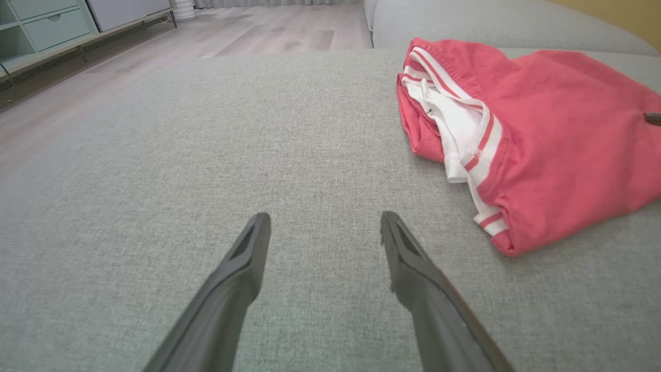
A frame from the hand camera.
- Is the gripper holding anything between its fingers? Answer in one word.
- No
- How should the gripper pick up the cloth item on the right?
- Pinch a raised fold of the fabric between the fingers and lift it slowly.
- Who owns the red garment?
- I can't tell from the photo who owns it.
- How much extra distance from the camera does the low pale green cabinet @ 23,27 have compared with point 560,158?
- Compared with point 560,158, the low pale green cabinet @ 23,27 is farther from the lens by 43.5 in.
